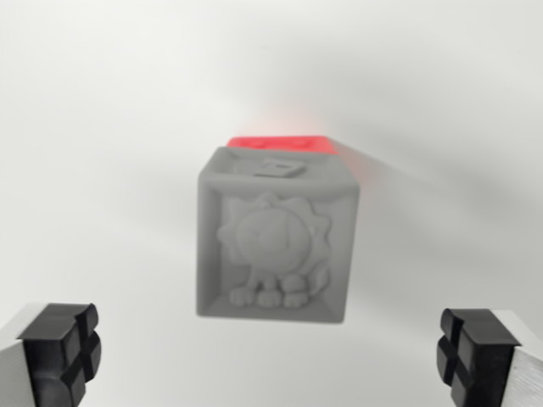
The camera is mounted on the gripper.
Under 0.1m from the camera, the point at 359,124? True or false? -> False.
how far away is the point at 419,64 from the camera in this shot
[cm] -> It's roughly 23.0cm from the lens.
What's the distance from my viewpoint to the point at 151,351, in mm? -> That's 281mm.
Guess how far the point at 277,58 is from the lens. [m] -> Estimated at 0.229m.
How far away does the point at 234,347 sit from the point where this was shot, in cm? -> Close to 27.9cm.
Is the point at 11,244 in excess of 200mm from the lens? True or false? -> True.
